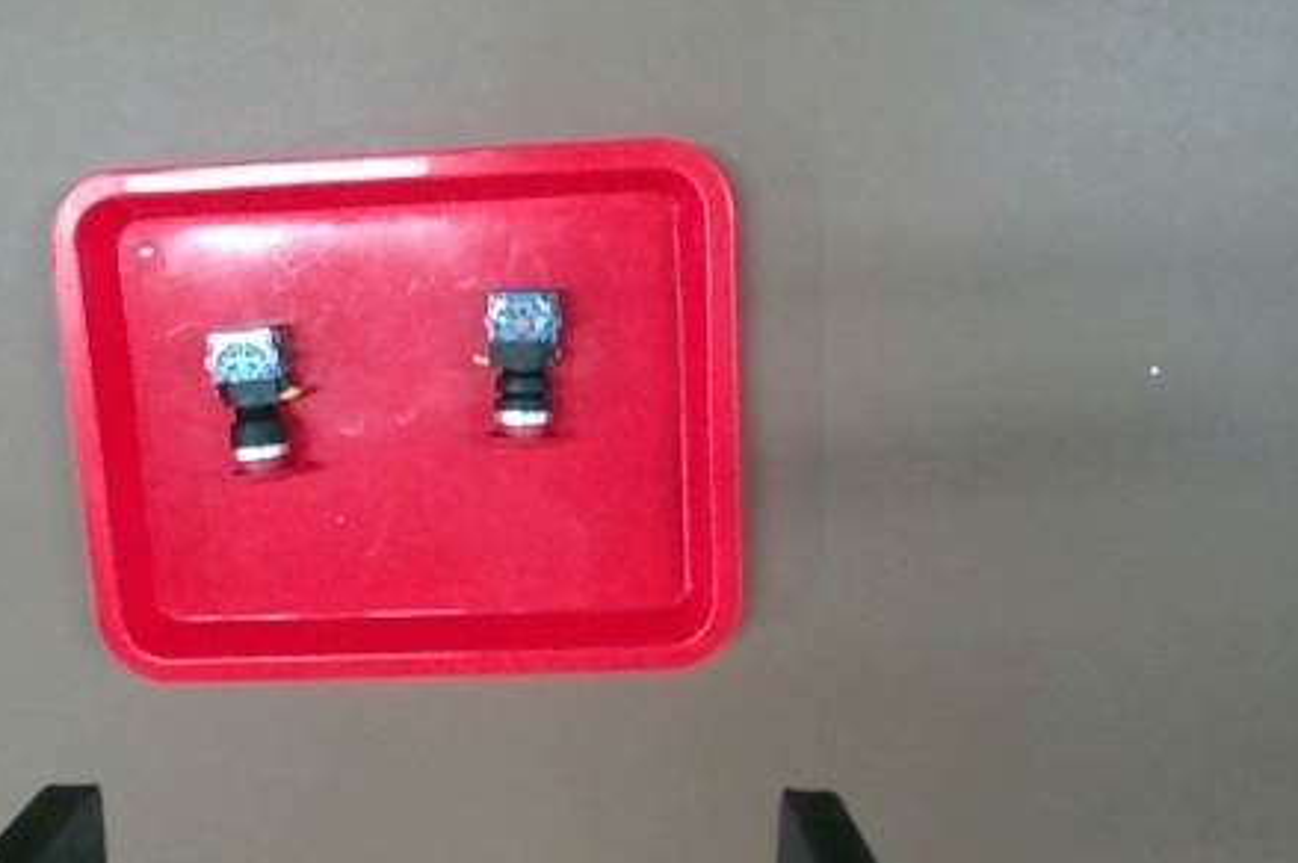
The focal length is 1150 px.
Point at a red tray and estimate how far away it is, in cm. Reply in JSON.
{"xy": [424, 545], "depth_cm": 61.3}
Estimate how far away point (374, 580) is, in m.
0.617
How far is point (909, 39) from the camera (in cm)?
55.4
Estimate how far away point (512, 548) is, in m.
0.610
